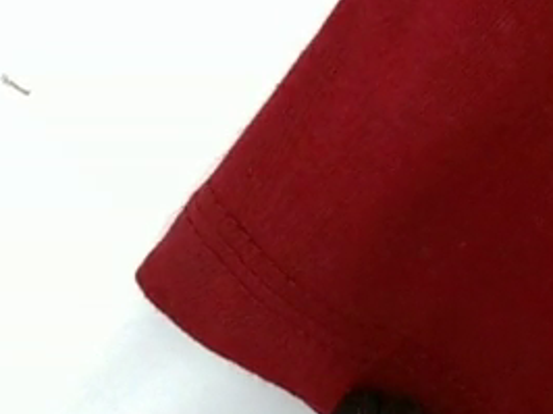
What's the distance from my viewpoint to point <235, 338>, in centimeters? Looks like 14.3 cm.
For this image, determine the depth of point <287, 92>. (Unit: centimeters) The depth is 13.2 cm.
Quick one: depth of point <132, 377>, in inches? Approximately 6.6 in.
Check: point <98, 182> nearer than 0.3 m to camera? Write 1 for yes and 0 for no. 1
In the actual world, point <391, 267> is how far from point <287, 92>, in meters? About 0.032 m.
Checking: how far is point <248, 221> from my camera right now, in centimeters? That's 13.5 cm.
